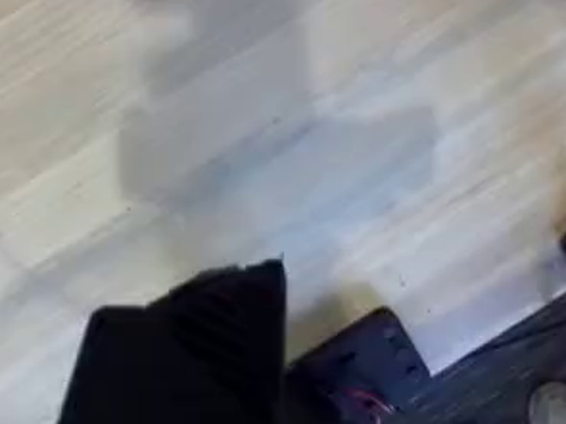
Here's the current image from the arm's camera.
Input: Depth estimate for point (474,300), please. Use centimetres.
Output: 49.6 cm
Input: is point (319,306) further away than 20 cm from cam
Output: yes
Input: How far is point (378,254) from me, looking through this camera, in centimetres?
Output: 47.3 cm
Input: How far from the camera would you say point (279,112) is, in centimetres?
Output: 43.4 cm
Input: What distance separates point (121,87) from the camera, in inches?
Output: 16.3 in
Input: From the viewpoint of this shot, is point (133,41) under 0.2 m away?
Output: no
